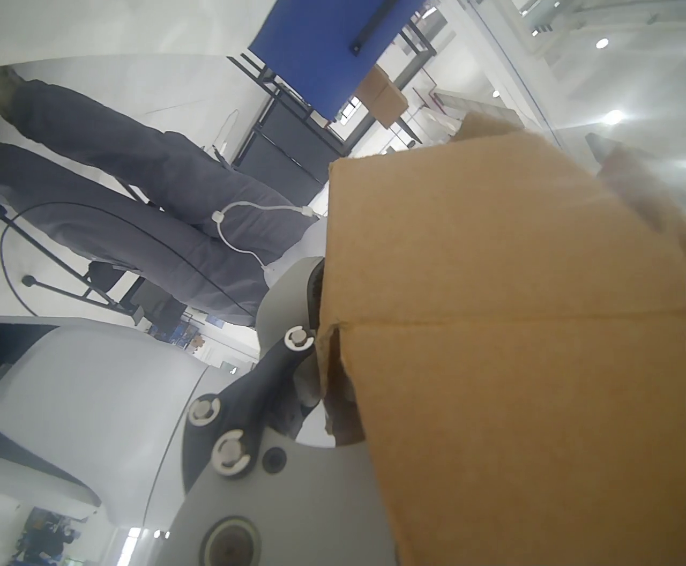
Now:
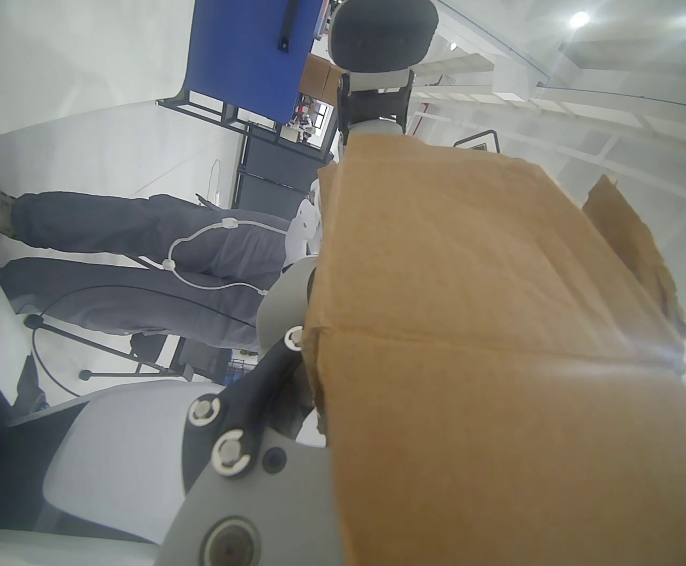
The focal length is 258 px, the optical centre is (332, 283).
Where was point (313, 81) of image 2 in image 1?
[368, 88]
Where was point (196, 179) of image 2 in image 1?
[209, 121]
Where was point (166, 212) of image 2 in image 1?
[178, 154]
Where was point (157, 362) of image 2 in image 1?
[108, 293]
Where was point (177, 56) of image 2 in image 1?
[255, 18]
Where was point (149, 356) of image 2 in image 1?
[103, 285]
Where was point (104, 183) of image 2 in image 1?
[116, 93]
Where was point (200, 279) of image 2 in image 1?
[189, 231]
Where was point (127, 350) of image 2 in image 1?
[82, 272]
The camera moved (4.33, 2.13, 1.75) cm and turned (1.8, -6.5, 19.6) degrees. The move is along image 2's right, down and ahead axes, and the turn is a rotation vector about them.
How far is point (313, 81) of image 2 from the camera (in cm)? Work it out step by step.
Match in image 1: (368, 88)
Lens distortion: too large to triangulate
Depth ≈ 66.1 cm
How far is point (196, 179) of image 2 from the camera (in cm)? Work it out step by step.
Match in image 1: (209, 121)
Lens distortion: small
Without the rotation = (209, 121) rotated by (-1.8, 6.5, -19.6) degrees = (203, 182)
Shift in x = 203 − 196 = 7 px, too small to triangulate
Depth ≈ 258.2 cm
